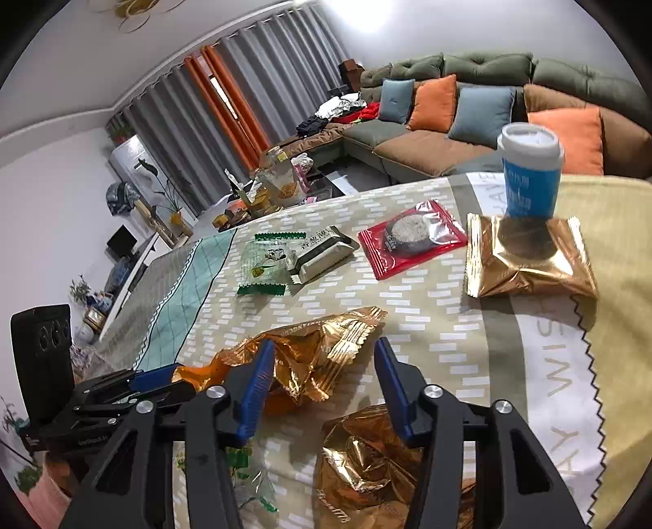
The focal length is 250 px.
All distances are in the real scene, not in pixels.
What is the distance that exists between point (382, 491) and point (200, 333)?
21.6 centimetres

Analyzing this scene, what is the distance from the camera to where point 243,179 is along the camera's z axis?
130.70 inches

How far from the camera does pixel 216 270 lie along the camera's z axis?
29.7 centimetres

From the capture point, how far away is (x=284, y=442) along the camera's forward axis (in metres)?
0.126

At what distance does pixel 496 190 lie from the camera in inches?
7.36

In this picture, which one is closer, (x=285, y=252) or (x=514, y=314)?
(x=514, y=314)

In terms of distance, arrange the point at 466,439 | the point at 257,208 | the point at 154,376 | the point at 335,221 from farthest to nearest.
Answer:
the point at 257,208 → the point at 335,221 → the point at 154,376 → the point at 466,439

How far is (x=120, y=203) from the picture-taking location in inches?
87.49

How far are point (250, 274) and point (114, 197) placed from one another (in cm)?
329.4

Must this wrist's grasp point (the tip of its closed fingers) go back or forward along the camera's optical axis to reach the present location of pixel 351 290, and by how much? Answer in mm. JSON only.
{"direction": "forward", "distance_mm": 60}

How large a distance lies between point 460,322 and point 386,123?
6.601ft

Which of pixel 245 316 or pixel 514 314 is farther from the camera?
pixel 245 316

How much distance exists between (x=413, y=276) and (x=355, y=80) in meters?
3.443

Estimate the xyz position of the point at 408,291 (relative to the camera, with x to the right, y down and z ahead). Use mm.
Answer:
(59, 7, 166)

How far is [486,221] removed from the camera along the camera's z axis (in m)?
0.165

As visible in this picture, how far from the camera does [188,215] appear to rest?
3.060 m

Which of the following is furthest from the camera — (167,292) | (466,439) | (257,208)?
(257,208)

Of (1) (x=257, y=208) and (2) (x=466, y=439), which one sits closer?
(2) (x=466, y=439)

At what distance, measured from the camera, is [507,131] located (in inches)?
4.97

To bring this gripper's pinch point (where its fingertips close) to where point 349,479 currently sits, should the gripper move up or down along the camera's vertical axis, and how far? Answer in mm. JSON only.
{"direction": "down", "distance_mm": 55}

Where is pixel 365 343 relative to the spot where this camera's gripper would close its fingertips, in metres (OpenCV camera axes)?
(0.026, 0.003, 0.024)

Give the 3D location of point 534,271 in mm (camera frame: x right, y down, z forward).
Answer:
(129, -6, 112)

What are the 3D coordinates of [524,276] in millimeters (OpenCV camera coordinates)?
(123, -2, 117)

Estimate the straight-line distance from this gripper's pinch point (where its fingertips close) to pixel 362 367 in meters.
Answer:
0.031

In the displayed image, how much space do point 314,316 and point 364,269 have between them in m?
0.055

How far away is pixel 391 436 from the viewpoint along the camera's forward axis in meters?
0.091

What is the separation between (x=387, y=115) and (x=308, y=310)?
2.044m
